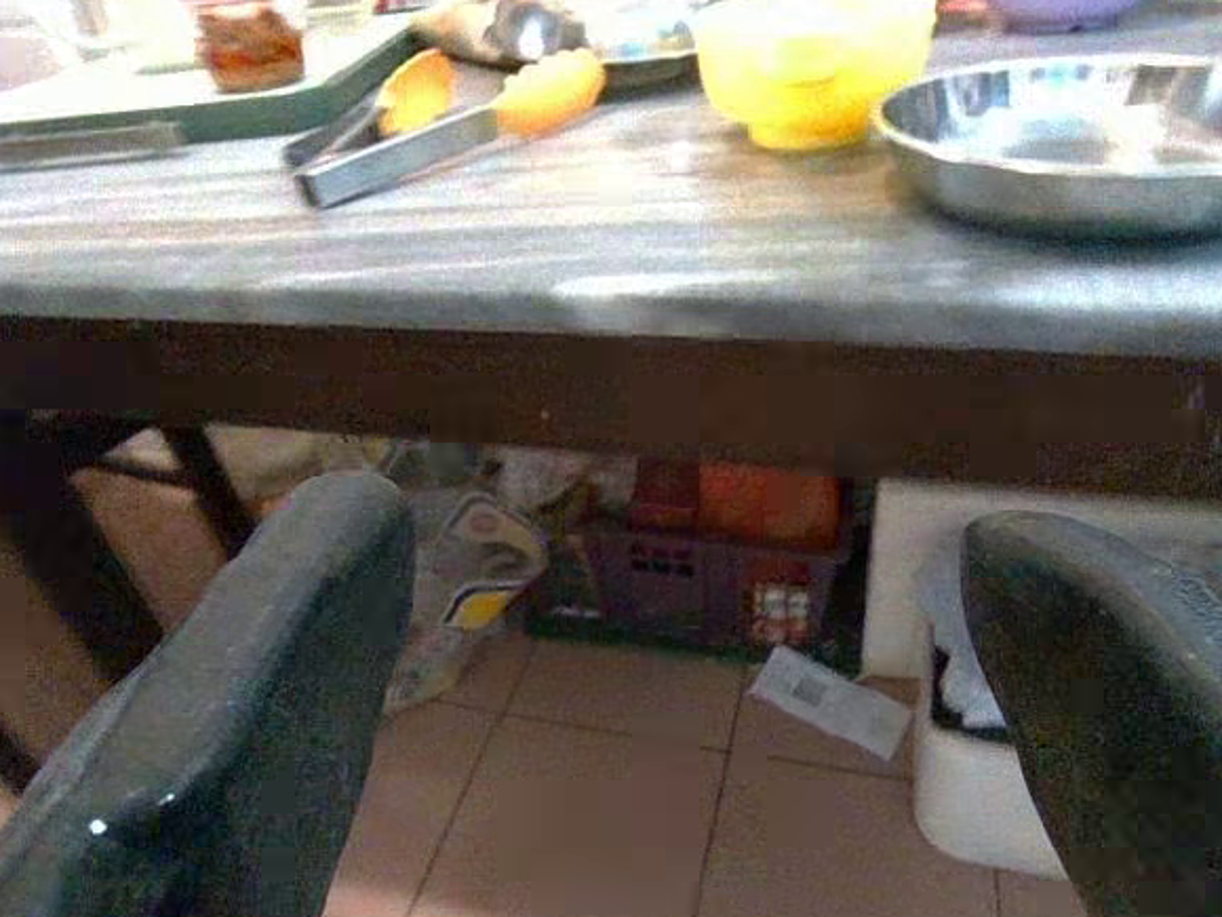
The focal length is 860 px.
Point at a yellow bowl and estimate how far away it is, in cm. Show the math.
Location: (797, 64)
Edges: (700, 67), (921, 67)
Size in the image = 921 - 700 = 221 px
Physical size ≈ 9.9 cm
Distance = focal length * physical size / size in the image = 860 * 9.9 / 221 = 38.5 cm
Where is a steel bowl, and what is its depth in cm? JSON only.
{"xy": [1022, 119], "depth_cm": 36.0}
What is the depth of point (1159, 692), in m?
0.066
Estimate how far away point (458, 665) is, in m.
1.103
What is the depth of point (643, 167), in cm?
39.6
